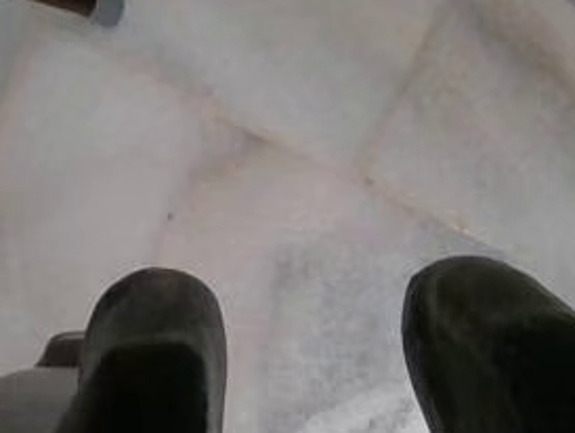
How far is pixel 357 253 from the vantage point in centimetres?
64.6

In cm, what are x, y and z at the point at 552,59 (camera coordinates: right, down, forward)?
(20.1, -11.9, 68.2)

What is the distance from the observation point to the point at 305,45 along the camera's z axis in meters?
0.654

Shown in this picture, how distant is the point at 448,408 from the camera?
0.286 feet

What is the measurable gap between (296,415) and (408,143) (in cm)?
22.1

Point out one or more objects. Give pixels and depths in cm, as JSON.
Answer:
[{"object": "floor", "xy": [370, 47], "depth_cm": 66.1}]

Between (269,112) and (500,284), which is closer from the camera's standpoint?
(500,284)

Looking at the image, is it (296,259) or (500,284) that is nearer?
(500,284)

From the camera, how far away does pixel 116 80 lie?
631mm

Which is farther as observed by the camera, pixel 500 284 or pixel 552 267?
pixel 552 267

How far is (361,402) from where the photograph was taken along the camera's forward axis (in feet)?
2.094

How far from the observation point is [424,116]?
0.663 m

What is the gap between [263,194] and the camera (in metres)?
0.640

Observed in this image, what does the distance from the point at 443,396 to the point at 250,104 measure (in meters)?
0.566

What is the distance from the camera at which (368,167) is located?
65.3cm

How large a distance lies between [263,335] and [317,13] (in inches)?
9.68

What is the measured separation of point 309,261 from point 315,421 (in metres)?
0.119

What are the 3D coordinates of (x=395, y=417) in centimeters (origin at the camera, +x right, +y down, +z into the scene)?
(8.0, 15.1, 64.1)
